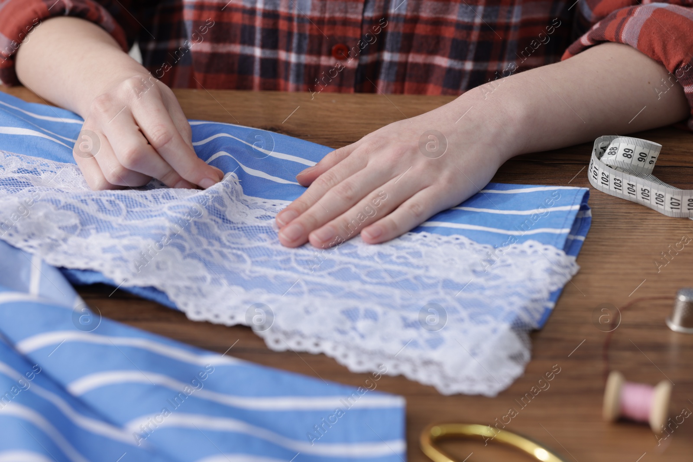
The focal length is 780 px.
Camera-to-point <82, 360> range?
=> It's 0.453 metres away.
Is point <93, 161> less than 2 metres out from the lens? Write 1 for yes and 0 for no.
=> 1
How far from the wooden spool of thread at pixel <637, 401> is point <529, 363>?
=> Best guess: 0.065 metres.
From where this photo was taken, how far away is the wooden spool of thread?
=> Looks like 0.438 metres.
